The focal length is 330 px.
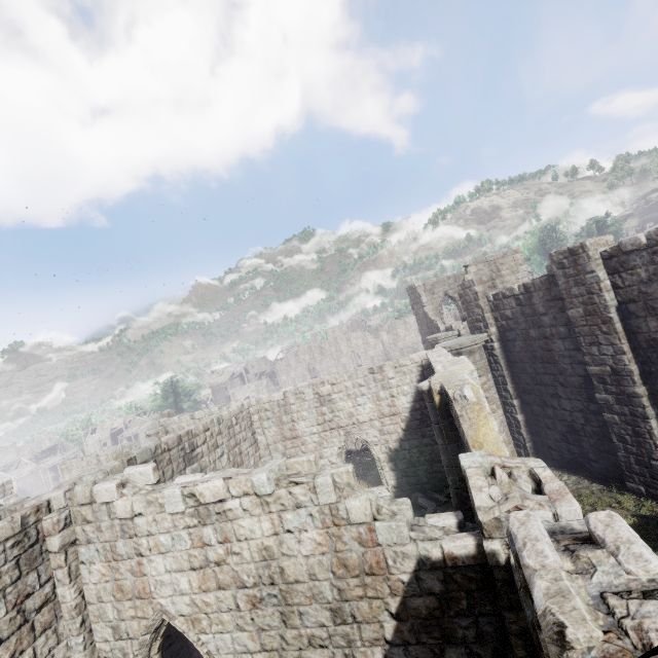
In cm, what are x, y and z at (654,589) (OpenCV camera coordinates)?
(182, 146, 184)

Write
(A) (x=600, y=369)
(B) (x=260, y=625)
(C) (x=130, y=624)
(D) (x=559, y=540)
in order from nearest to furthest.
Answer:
(D) (x=559, y=540) → (B) (x=260, y=625) → (C) (x=130, y=624) → (A) (x=600, y=369)

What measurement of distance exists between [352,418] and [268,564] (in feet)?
31.4

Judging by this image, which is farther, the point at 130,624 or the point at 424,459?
the point at 424,459

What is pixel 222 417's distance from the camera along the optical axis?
14180 mm

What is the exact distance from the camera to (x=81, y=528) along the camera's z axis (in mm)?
7227

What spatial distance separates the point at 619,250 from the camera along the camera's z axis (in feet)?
31.9

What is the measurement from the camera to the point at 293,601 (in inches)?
237

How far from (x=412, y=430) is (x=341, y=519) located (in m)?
9.79

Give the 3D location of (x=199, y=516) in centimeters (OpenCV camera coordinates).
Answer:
(-254, 369, 646)

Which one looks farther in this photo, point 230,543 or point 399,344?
point 399,344

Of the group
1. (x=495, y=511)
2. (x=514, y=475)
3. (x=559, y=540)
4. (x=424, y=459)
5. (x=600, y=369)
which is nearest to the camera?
(x=559, y=540)

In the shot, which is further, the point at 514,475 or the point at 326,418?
the point at 326,418

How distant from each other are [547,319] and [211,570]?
13.2 m

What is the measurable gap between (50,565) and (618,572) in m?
9.87

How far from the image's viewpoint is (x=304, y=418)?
15969 mm

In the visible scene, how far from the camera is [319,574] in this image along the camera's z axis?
5.85 metres

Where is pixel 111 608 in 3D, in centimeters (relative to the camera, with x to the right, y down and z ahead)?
(-464, 596, 702)

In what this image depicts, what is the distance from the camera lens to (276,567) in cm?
607

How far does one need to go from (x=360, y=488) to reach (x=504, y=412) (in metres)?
11.8

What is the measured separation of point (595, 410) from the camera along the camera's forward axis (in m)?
11.6

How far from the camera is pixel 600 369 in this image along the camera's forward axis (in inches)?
421

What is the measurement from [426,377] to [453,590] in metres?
9.41
